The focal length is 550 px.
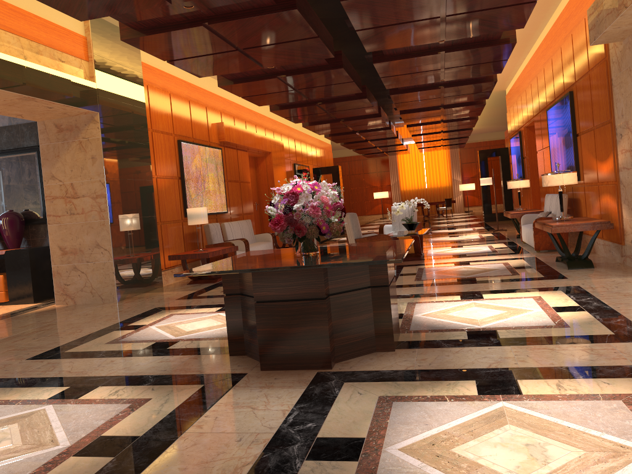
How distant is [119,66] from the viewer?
8.45 metres

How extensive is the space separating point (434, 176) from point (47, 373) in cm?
2772

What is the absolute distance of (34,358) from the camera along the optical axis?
4.90 m

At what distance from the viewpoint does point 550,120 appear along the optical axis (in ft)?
34.1

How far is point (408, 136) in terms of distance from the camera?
27.9 metres

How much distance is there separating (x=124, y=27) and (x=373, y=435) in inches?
221

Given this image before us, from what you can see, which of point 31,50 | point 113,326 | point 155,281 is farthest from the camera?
point 155,281

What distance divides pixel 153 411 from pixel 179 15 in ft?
14.6

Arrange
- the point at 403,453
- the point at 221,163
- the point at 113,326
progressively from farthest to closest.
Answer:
the point at 221,163 > the point at 113,326 > the point at 403,453

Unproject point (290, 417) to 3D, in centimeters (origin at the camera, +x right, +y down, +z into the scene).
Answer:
(-14, 110, 297)

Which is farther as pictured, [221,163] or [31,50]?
[221,163]

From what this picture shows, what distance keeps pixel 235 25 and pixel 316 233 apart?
3.24 m

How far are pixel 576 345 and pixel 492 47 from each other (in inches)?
228

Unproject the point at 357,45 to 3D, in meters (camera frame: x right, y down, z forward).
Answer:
(0.80, -3.31, 10.67)

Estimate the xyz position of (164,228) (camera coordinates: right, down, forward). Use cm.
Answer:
(-263, 22, 949)

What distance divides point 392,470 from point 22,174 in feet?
29.6

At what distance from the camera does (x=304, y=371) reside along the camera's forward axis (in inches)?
149

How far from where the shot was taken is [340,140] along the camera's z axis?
62.2 ft

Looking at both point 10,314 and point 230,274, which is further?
point 10,314

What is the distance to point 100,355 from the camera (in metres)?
4.79

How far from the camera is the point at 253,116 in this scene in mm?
14780

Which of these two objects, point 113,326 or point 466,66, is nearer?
point 113,326

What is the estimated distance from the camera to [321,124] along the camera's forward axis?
1477cm
